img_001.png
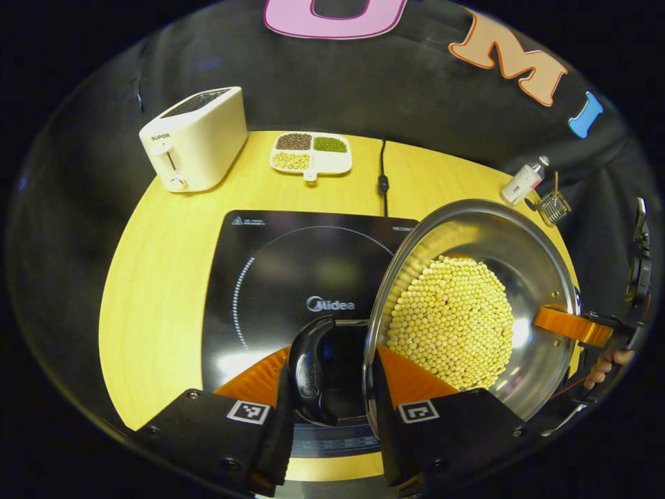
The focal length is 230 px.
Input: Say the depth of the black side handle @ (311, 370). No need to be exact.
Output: Around 0.10 m.
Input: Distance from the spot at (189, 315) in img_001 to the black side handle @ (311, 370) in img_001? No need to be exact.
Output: Around 0.22 m.
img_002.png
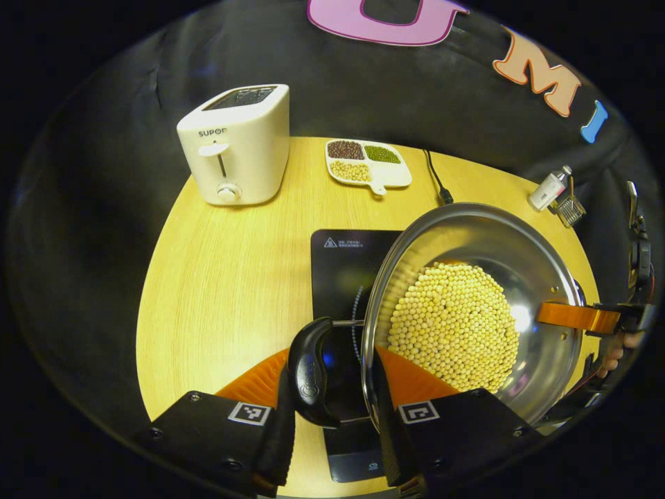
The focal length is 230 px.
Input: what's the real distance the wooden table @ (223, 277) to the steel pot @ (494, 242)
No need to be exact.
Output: Around 0.32 m.
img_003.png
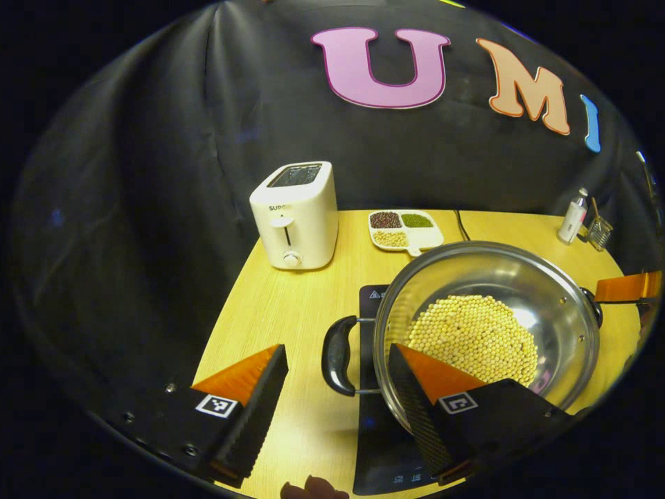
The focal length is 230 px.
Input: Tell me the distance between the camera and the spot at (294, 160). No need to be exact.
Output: Around 0.51 m.
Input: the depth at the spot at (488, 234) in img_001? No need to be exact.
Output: Around 0.19 m.
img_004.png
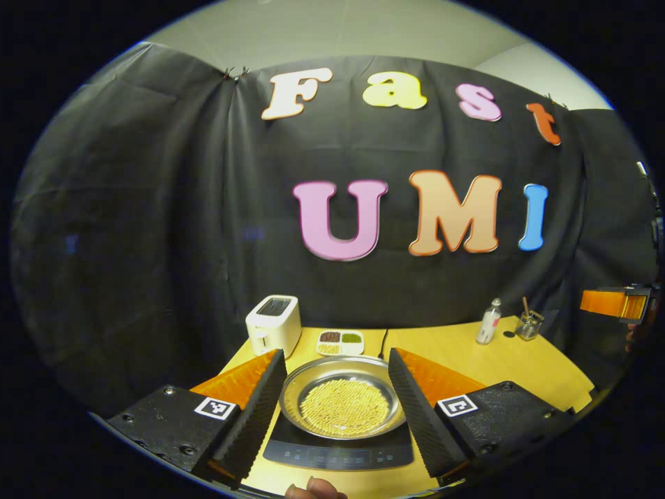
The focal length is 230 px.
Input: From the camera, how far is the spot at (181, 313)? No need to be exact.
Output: Around 0.60 m.
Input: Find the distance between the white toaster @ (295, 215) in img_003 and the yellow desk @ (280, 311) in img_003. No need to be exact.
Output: Around 0.17 m.
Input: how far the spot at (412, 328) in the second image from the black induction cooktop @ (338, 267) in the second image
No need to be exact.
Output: Around 0.10 m.
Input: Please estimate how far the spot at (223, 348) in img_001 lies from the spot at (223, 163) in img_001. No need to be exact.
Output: Around 0.33 m.
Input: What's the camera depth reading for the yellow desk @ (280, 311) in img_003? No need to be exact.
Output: Around 0.34 m.
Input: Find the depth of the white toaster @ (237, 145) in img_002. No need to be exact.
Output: Around 0.22 m.
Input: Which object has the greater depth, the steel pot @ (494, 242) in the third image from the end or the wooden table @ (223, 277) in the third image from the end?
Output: The wooden table.
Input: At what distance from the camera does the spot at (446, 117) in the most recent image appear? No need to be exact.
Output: Around 0.58 m.
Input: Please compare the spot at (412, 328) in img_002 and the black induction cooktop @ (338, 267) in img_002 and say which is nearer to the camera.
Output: The spot at (412, 328) in img_002.
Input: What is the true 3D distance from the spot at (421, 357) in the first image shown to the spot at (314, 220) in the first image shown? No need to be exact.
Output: Around 0.21 m.
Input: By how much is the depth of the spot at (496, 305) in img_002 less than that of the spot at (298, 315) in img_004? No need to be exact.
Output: 0.56 m.
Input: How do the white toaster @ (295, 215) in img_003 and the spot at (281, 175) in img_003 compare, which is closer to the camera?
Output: The white toaster @ (295, 215) in img_003.
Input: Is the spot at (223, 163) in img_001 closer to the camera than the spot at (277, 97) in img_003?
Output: Yep.
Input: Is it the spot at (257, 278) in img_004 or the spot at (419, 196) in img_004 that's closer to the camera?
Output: The spot at (419, 196) in img_004.
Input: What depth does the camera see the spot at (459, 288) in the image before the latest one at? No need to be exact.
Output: Around 0.23 m.
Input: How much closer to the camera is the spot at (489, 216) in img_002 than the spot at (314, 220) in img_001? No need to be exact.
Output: 0.10 m.
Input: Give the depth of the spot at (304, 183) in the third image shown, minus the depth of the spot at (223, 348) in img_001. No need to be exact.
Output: 0.19 m.
